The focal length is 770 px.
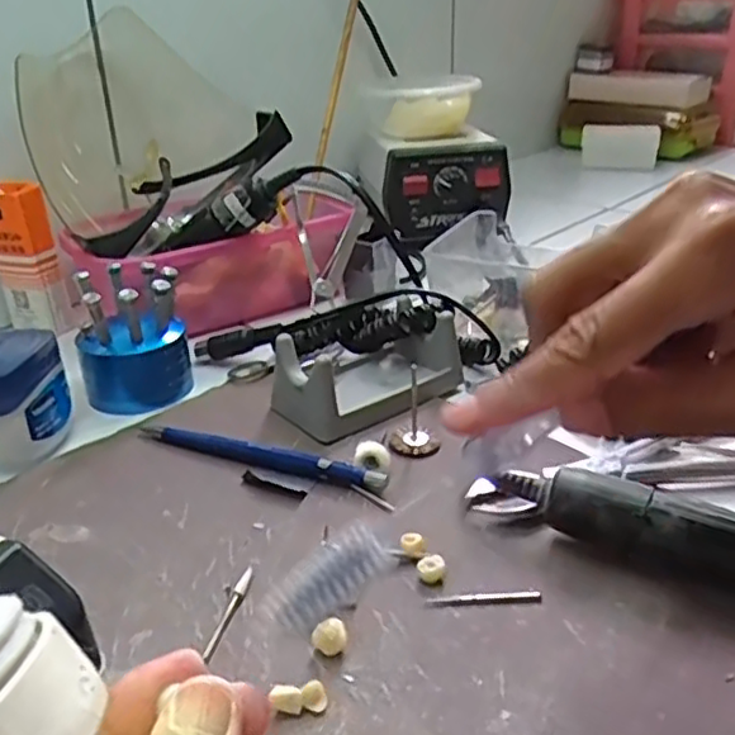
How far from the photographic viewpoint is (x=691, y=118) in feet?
2.923

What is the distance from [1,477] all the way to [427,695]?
242mm

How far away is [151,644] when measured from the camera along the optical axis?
0.271 meters

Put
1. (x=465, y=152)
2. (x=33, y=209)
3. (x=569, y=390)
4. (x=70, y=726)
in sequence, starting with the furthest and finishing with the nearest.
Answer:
(x=465, y=152) > (x=33, y=209) > (x=569, y=390) > (x=70, y=726)

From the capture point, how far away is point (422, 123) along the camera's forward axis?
2.176 ft

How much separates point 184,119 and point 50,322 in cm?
17.3

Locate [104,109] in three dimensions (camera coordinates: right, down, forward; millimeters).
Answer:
(-185, -181, 543)

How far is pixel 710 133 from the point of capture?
3.017 ft

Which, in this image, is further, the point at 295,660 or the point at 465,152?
the point at 465,152

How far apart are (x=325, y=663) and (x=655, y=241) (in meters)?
0.171

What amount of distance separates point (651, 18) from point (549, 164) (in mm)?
313

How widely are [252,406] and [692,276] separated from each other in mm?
271

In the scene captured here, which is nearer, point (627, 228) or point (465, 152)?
point (627, 228)

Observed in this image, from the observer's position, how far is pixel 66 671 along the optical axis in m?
0.106

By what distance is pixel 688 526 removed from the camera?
0.911 feet

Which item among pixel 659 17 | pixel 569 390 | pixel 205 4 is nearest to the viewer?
pixel 569 390

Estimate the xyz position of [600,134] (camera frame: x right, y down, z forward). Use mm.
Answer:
(265, -265, 879)

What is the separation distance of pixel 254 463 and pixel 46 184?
244mm

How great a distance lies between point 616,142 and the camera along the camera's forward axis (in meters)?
0.870

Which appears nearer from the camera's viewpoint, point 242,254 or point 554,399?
point 554,399

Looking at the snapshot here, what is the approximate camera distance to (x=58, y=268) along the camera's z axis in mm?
507

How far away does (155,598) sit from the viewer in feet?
0.953

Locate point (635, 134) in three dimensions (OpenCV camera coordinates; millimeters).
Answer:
(300, -261, 865)
